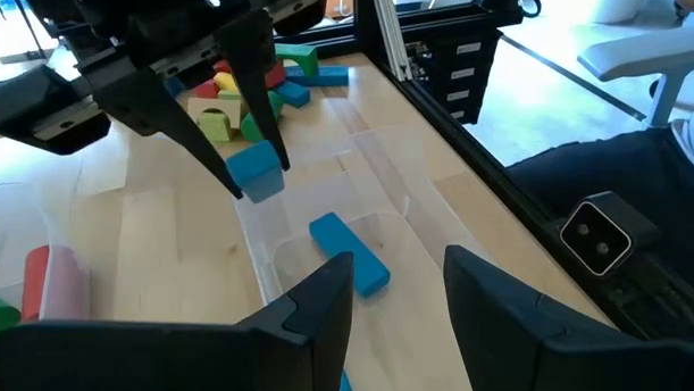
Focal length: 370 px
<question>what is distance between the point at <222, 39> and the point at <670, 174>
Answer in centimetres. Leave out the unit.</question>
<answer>61.4</answer>
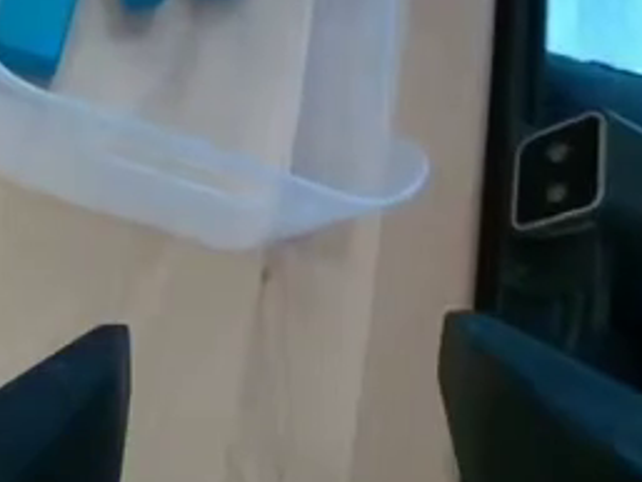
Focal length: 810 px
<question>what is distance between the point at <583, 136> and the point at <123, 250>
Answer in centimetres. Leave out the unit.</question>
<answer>18.6</answer>
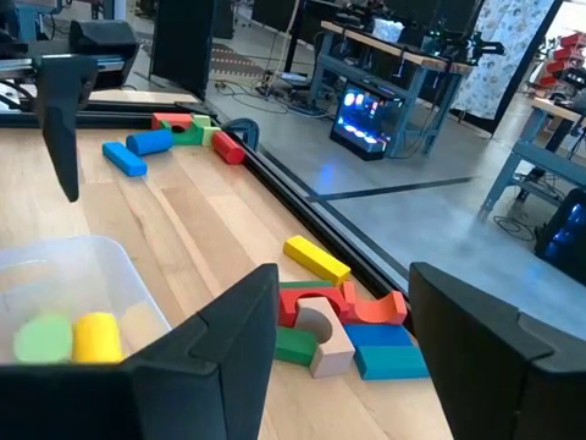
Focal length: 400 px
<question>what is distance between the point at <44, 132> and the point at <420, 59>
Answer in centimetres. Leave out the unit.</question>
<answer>332.9</answer>
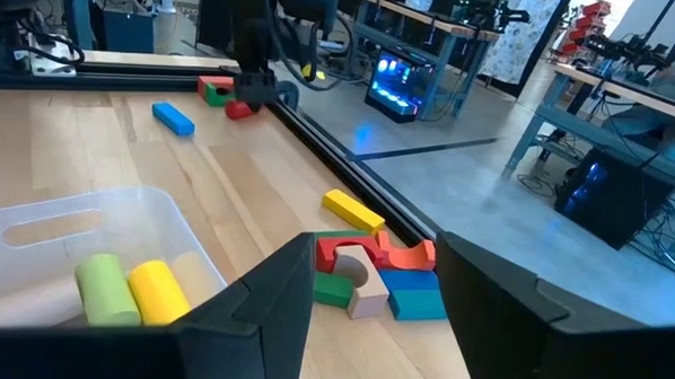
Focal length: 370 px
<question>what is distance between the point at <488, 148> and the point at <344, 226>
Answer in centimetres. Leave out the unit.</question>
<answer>334.3</answer>
